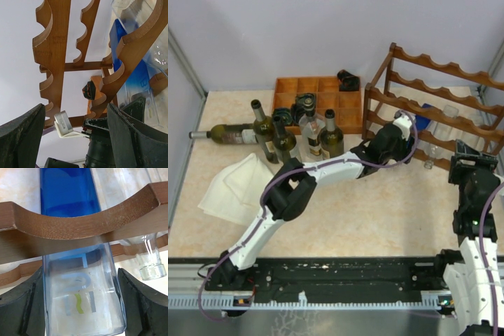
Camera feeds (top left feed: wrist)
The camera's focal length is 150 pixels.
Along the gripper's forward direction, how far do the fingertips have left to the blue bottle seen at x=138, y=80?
Around 13.4 cm forward.
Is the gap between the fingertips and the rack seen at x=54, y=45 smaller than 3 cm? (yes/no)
No.
